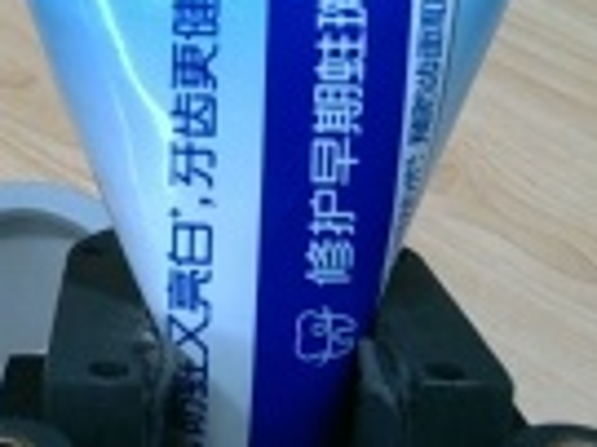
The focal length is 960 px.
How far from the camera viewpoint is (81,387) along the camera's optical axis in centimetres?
7.4

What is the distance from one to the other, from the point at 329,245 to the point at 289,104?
0.51 inches

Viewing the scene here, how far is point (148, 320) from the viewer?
0.08 metres

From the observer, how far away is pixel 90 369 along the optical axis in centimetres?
7.6

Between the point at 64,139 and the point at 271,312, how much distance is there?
0.25m

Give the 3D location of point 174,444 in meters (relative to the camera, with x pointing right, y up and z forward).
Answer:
(-0.011, -0.020, 0.085)

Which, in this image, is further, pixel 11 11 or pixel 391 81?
pixel 11 11

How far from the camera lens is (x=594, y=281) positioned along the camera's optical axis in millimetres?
289

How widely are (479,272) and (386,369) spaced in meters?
0.21

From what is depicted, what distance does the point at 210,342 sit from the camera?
3.20 inches

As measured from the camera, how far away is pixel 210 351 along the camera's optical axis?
0.08m

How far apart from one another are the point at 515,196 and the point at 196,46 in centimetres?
24.8

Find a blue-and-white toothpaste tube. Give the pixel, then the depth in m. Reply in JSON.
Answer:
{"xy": [285, 77], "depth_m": 0.071}

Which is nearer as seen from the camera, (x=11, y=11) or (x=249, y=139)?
(x=249, y=139)

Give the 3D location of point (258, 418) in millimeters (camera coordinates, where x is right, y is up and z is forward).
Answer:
(-4, -17, 84)

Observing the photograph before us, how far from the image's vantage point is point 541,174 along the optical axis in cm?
31.3

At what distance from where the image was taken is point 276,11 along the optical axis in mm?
69
